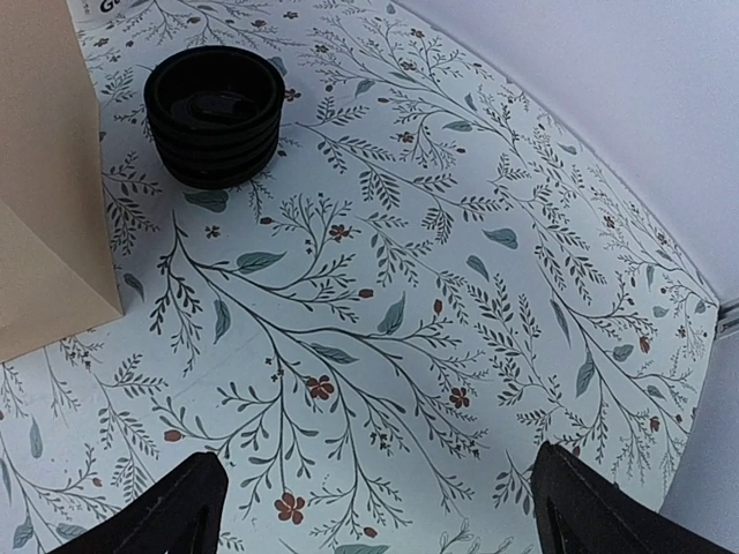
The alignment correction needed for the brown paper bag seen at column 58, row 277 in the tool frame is 14.8 cm to the left and 2.4 cm up.
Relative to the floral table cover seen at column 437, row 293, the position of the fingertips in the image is lower.
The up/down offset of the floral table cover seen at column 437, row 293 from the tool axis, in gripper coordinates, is 4.0 cm down.
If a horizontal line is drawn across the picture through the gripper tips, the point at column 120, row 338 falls above it.
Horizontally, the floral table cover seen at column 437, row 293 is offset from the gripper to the right.
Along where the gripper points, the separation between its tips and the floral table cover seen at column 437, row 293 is 17.6 cm.
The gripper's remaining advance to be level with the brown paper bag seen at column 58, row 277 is 6.8 cm.
